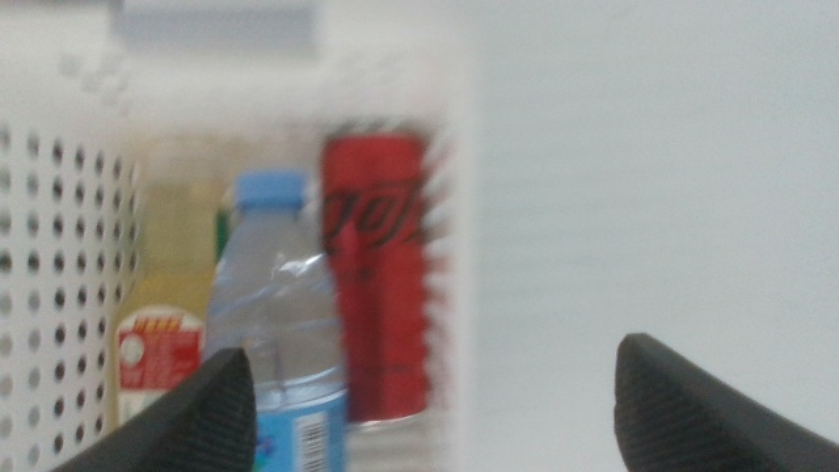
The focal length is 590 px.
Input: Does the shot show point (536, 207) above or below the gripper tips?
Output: Above
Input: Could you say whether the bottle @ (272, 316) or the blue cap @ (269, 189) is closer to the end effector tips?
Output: The bottle
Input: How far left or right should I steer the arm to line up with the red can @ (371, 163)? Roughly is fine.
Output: 3 cm left
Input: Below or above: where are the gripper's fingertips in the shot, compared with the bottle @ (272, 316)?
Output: Below
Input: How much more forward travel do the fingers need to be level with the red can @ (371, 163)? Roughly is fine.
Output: ~19 cm
